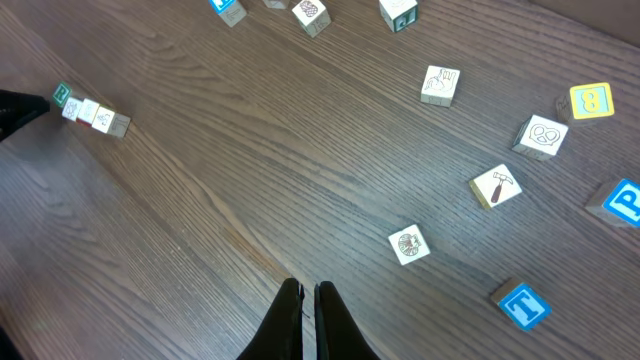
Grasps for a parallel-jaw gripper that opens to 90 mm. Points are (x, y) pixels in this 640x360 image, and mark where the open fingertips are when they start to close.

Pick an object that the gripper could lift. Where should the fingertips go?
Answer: [[466, 201], [517, 174]]

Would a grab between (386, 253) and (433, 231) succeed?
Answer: Yes

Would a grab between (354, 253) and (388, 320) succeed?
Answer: No

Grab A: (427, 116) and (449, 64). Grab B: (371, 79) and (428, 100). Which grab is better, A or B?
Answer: A

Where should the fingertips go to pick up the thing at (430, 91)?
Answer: [[414, 86], [464, 96]]

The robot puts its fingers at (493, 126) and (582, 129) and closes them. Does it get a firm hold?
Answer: No

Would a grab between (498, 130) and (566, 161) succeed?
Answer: Yes

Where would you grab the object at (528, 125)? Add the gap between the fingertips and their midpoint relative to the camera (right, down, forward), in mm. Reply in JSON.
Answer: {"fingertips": [[505, 131], [564, 152]], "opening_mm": 53, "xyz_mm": [205, -35, 305]}

